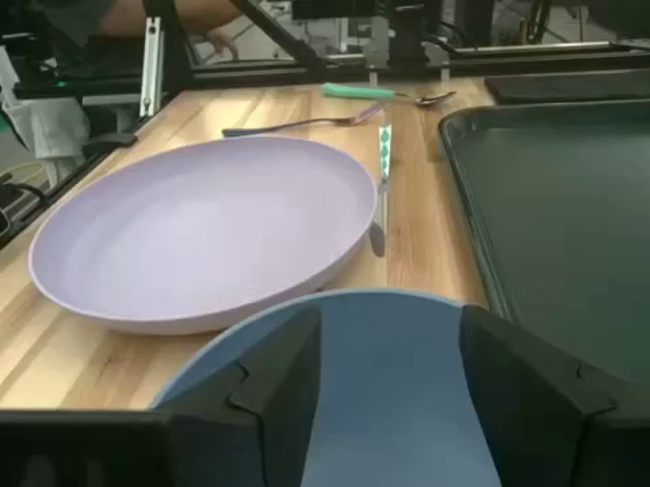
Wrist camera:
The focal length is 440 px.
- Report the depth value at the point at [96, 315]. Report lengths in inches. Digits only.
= 9.7
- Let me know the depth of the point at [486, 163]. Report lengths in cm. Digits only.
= 41.4
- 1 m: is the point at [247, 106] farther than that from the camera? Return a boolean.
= False
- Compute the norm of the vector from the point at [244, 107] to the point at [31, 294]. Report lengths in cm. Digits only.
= 38.7
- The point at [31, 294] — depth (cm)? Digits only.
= 31.5
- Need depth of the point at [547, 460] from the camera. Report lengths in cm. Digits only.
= 6.6
